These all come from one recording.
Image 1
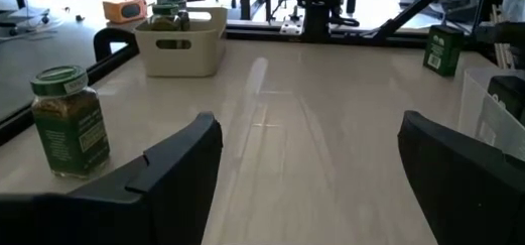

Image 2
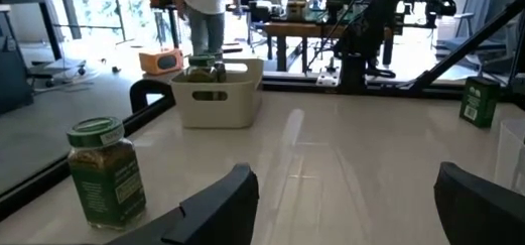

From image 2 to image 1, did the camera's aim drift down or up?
down
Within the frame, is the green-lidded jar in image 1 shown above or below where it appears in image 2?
above
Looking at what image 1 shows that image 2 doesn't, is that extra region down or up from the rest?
down
